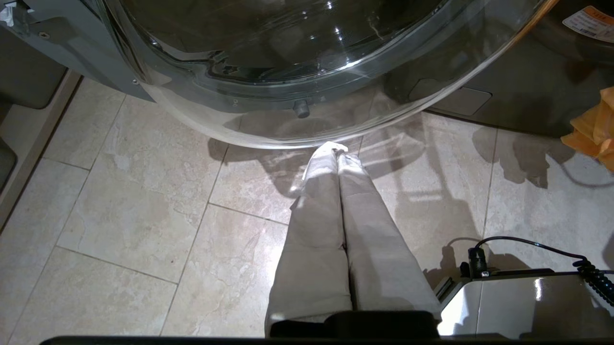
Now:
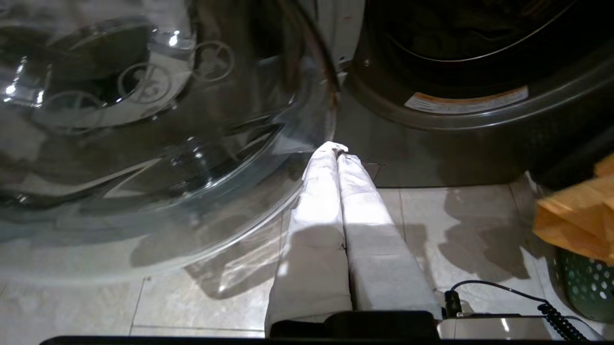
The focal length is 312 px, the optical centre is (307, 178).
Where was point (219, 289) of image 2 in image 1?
[291, 189]
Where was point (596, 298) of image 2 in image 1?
out of view
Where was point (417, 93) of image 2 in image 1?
[589, 7]
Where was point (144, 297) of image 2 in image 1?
[220, 180]
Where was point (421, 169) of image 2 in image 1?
[537, 110]
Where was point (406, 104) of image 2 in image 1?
[564, 22]
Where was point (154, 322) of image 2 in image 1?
[227, 204]
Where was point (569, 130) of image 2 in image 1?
out of view
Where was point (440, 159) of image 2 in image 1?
[567, 102]
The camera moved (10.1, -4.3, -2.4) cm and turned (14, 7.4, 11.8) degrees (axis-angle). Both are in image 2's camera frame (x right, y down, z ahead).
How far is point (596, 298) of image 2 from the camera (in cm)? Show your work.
Same point in image 1: out of view, so can't triangulate
Depth by eye ≈ 69.0 cm
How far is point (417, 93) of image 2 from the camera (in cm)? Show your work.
Same point in image 1: (589, 7)
Lens distortion: small
Corrected for the turn = (589, 7) rotated by (-14, -7.4, -11.8) degrees = (474, 67)
Parallax in x = 474 − 417 = 57 px
Pixels from centre = 474 − 307 = 167 px
Depth = (focal length × move right − pixels from centre × move ahead) / parallax = (312 × 10.1 − 167 × (-2.4)) / 57 = (3151.2 − (-400.8)) / 57 = 3552 / 57 = 62.3 cm
